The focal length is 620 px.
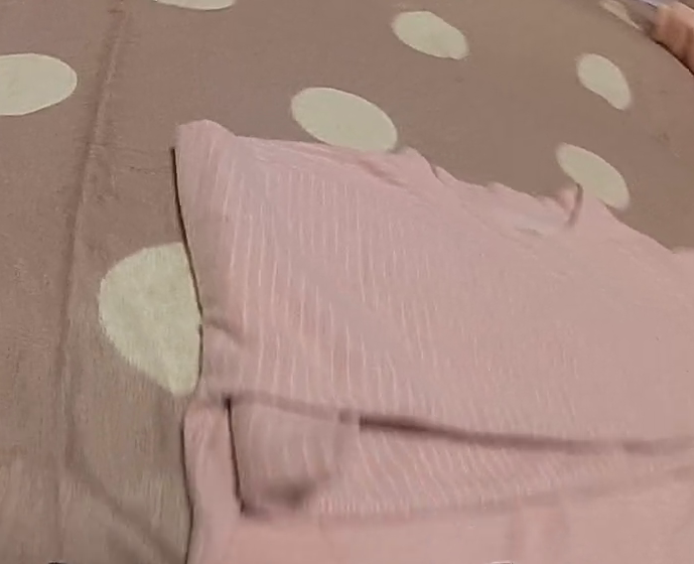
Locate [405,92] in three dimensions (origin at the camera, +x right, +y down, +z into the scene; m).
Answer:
(0.043, -0.138, 0.430)

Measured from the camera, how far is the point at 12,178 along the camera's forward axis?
257 mm

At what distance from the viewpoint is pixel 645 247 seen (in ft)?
1.304

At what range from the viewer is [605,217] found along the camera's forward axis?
39.7cm

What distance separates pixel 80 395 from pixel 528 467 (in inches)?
6.89

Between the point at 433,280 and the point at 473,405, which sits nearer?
the point at 473,405

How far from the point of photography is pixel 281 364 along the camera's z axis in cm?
20.9

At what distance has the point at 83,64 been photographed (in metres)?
0.337

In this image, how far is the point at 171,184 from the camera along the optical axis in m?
0.284

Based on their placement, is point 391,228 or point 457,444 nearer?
point 457,444

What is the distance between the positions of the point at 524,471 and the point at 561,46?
0.493 meters

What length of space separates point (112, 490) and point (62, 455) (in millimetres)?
21

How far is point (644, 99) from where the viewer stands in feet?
1.950

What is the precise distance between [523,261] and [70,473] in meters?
0.249

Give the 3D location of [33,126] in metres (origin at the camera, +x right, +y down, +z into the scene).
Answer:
(-0.158, -0.088, 0.287)

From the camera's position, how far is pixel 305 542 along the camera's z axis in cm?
18.2

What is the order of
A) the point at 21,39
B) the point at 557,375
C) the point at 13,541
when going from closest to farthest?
the point at 13,541
the point at 557,375
the point at 21,39

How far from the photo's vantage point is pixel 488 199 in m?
0.358

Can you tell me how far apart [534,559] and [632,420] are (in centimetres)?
10.5

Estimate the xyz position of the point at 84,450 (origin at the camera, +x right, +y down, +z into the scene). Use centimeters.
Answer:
(-8.5, 5.2, 18.0)

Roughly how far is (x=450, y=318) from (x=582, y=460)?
86mm

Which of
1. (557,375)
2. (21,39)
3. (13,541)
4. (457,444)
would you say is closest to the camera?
(13,541)

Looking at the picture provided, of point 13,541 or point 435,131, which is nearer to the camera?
point 13,541
